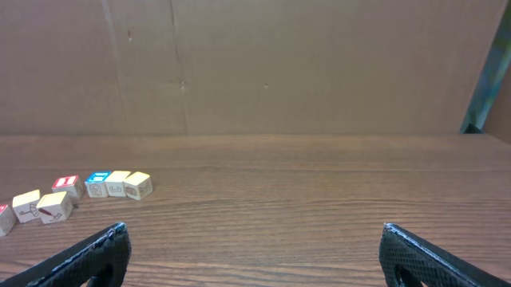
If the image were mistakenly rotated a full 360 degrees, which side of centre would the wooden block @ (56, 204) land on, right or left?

left

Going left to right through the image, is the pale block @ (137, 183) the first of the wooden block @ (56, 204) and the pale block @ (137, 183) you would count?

no

